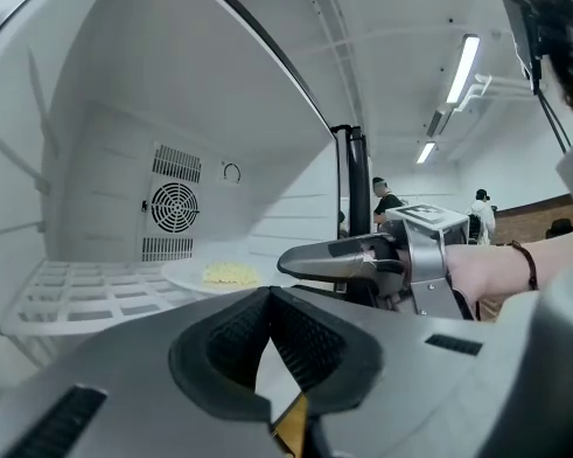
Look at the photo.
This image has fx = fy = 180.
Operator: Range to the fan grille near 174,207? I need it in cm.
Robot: roughly 24.7 cm
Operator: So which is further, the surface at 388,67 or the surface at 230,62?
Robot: the surface at 388,67
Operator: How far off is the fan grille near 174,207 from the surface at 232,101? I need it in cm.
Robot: roughly 18.5 cm
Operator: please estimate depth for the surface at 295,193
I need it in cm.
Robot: roughly 33.3 cm
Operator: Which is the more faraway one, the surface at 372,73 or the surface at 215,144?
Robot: the surface at 372,73
